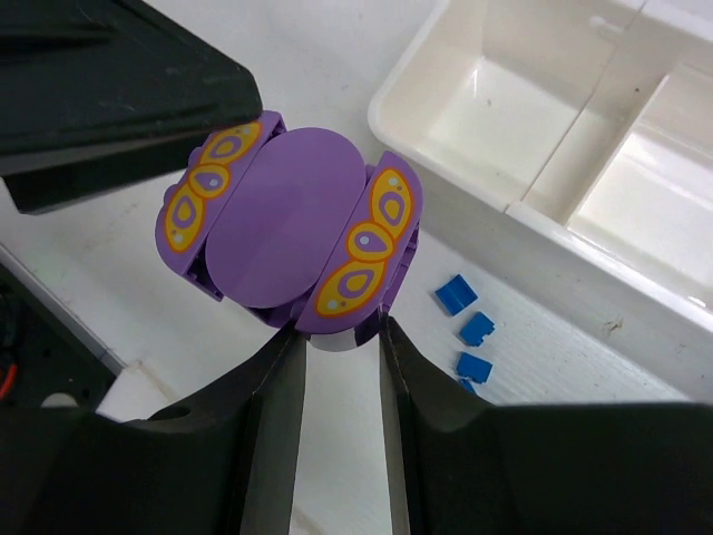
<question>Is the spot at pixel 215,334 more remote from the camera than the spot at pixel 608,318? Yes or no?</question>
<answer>Yes</answer>
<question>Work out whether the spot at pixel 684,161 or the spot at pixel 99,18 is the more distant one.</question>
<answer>spot at pixel 684,161</answer>
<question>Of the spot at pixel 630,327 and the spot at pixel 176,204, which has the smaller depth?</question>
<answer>spot at pixel 176,204</answer>
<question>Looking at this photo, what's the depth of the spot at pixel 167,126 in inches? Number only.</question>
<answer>4.1</answer>
